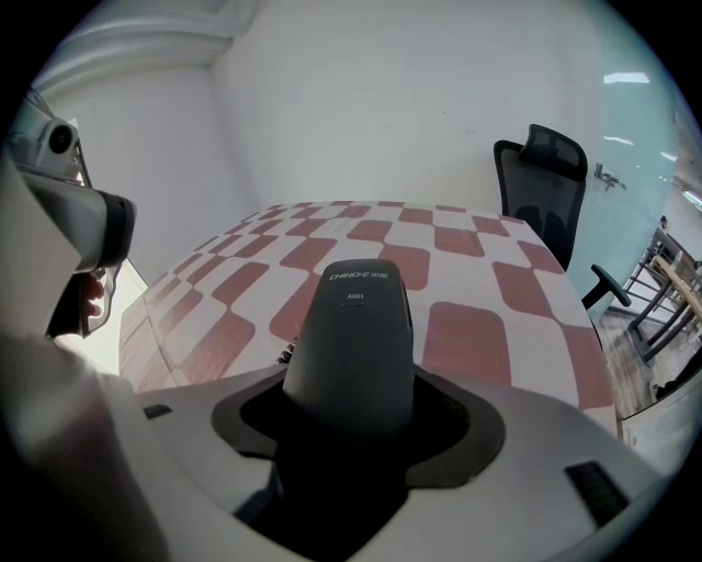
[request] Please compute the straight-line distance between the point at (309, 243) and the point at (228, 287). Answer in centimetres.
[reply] around 14.2 cm
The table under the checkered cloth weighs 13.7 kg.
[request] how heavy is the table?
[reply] The table weighs 13.7 kg.
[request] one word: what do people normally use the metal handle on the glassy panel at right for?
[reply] Opening
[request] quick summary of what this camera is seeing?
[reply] A fisheye view past a grey and black gripper over a table with a checkered cloth, in a white-walled room with some furniture off to the right.
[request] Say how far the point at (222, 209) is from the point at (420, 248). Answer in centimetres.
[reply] around 150.0 cm
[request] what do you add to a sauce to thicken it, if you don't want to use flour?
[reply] A cornstarch slurry
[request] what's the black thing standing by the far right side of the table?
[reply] It's an office chair with a mesh back and a headrest.
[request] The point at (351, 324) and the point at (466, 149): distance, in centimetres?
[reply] around 97.1 cm
